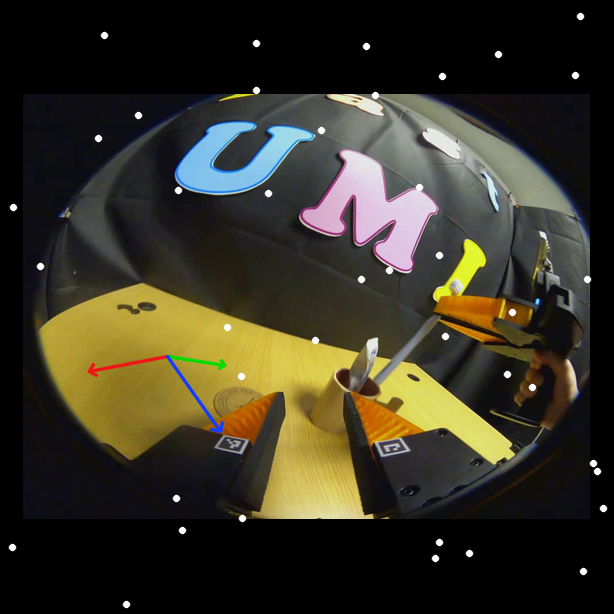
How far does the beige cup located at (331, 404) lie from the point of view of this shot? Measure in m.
0.229 m
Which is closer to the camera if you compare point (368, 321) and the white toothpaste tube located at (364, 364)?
The white toothpaste tube located at (364, 364)
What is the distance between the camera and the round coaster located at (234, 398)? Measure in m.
0.243 m
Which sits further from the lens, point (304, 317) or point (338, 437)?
Point (304, 317)
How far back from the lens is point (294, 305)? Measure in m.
0.516 m
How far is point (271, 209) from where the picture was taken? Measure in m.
0.389 m
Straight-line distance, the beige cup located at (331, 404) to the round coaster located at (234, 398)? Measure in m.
0.145 m
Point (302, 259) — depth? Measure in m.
0.455 m
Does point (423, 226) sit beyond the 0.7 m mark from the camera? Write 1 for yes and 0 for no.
0
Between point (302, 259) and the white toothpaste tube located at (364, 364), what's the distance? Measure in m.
0.325 m
